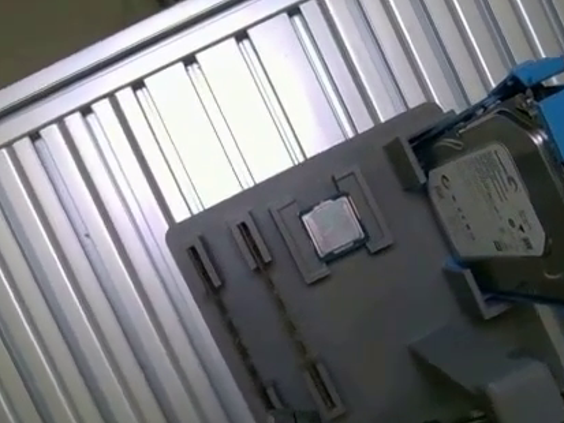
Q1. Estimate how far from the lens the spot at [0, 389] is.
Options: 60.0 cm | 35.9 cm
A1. 35.9 cm

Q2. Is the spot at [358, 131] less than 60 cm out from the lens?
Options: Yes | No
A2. Yes

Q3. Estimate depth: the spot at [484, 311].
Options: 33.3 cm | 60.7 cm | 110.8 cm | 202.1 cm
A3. 33.3 cm

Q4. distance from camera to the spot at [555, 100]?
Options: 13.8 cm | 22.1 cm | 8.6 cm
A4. 22.1 cm

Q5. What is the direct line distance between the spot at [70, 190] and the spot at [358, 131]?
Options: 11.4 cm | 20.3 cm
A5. 20.3 cm

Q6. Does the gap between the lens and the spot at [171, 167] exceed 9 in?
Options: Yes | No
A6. Yes

